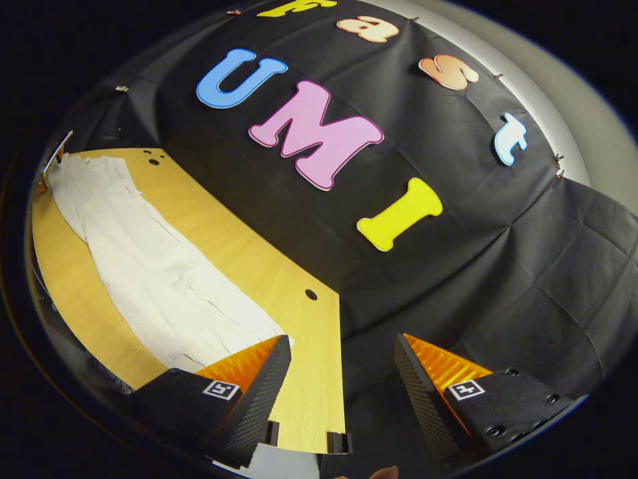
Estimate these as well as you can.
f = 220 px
the spot at pixel column 351, row 142 depth (from camera) - 57.0 cm
depth of the spot at pixel column 219, row 265 - 53.2 cm
the spot at pixel column 427, row 179 camera depth - 59.2 cm
the spot at pixel column 254, row 376 z-depth - 8.3 cm
estimated depth of the spot at pixel column 314, row 177 - 65.1 cm
